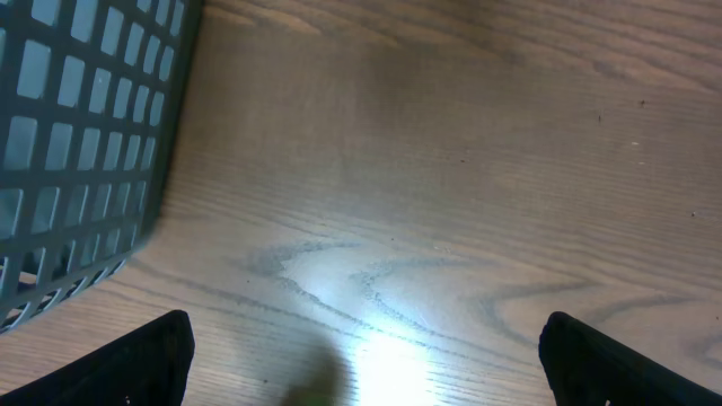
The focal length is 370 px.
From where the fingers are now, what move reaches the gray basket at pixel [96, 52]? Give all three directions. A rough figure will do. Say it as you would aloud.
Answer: one hundred fifty-four millimetres to the left / fifty-nine millimetres up / one hundred fifty-six millimetres forward
